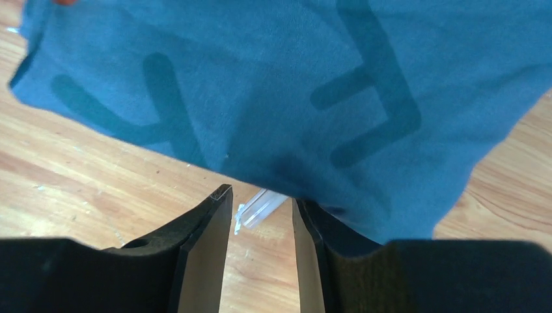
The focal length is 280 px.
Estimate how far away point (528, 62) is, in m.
0.10
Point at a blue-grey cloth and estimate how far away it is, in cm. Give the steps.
Position in the image: (344, 101)
Edge pixels: (78, 121), (516, 121)
Apparent size = 516 - 78 = 438 px
Real size ≈ 16.8 cm
Depth = focal length × real size / apparent size = 280 × 16.8 / 438 = 10.7 cm
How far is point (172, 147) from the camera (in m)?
0.11
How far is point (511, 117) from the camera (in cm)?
10.5
